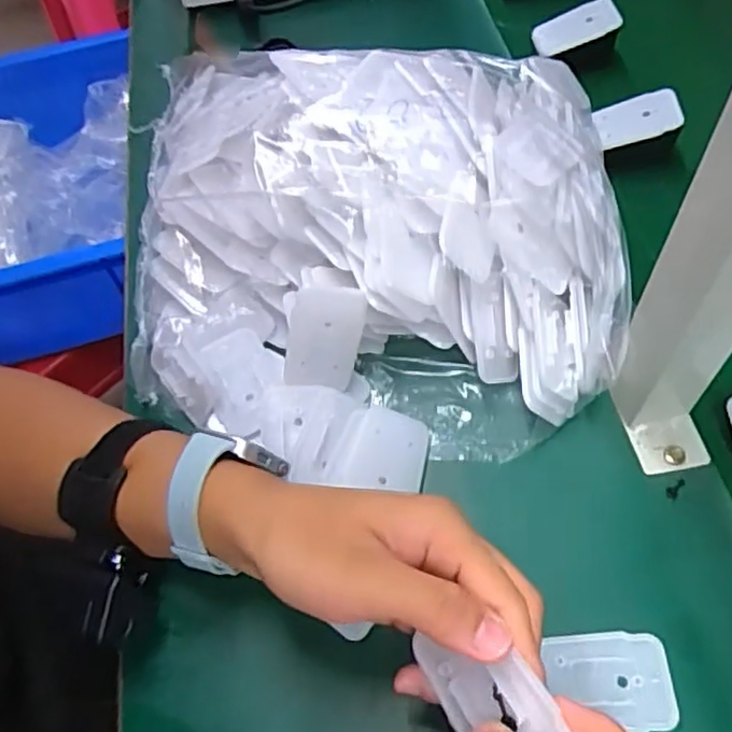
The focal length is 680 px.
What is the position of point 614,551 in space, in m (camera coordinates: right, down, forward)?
(0.135, 0.101, 0.368)

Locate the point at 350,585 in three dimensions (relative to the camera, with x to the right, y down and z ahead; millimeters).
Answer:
(-6, 82, 254)

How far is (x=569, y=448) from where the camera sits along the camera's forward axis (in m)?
0.403

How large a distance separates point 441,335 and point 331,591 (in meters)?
0.200

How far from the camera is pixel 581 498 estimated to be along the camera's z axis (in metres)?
0.385

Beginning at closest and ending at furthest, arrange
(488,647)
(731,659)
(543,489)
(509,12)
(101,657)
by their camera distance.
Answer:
(488,647), (731,659), (543,489), (101,657), (509,12)

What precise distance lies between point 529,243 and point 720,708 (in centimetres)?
25.7

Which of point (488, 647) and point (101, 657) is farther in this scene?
point (101, 657)

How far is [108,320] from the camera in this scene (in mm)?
744

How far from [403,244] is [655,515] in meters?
0.212

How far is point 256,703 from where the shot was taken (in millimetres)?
350

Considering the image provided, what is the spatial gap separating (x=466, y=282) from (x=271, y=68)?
22.1cm

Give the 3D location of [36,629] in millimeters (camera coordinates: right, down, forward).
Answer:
(-261, 208, 537)

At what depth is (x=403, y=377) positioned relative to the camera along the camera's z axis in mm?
440

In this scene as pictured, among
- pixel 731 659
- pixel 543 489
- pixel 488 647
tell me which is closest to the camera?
pixel 488 647

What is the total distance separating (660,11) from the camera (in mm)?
1199

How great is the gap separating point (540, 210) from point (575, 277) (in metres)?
0.047

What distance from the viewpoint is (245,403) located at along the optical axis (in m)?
0.419

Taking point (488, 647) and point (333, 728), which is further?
point (333, 728)

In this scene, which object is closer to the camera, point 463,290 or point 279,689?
point 279,689

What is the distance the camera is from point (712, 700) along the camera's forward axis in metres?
0.326

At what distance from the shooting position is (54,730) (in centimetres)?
50.9

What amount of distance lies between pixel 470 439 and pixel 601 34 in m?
0.376
